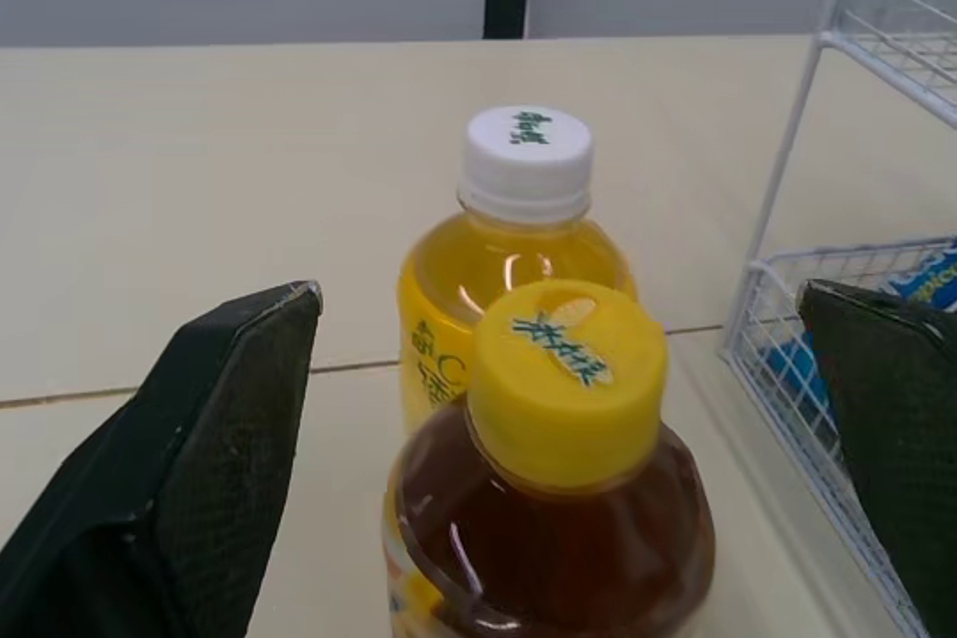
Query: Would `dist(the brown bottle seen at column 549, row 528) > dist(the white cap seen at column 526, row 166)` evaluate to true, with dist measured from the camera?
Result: no
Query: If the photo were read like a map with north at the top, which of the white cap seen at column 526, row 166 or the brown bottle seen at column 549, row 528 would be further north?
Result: the white cap
